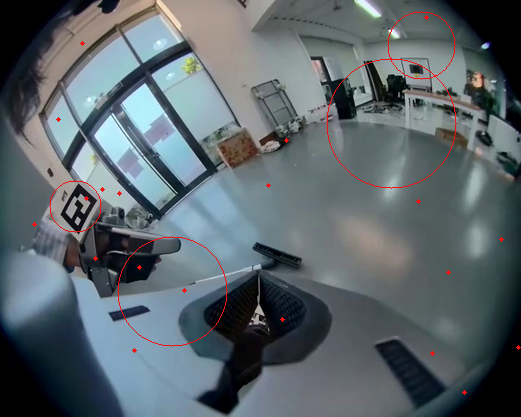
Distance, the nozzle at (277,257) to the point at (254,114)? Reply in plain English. Measured point to point, the nozzle at (277,257) and the point at (254,114) are 2.43 m apart.
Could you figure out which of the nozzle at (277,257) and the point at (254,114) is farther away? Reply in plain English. Of the pair the nozzle at (277,257) and the point at (254,114), the one farther out is the point at (254,114).
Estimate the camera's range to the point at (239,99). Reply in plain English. Measured from the camera, the point at (239,99) is 1.73 m away.
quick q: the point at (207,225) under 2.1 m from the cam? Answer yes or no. yes
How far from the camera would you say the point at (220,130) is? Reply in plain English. In camera coordinates, the point at (220,130) has a depth of 2.04 m.
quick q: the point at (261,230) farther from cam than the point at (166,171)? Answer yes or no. no
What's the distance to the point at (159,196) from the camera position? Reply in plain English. As far as I can tell, the point at (159,196) is 2.04 m from the camera.
